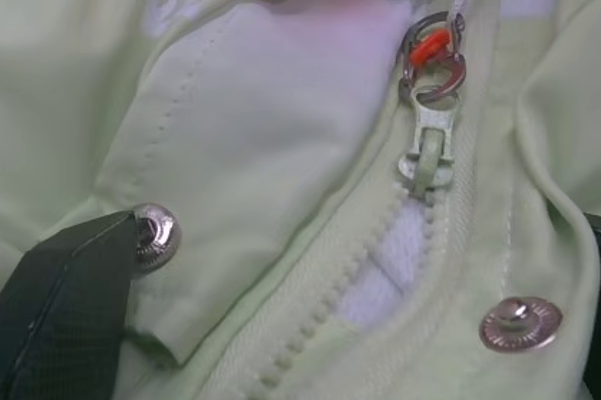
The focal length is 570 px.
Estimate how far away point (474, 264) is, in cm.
9.5
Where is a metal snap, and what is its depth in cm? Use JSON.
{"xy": [518, 324], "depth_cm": 8.1}
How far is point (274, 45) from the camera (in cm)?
11.9
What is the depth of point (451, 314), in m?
0.09
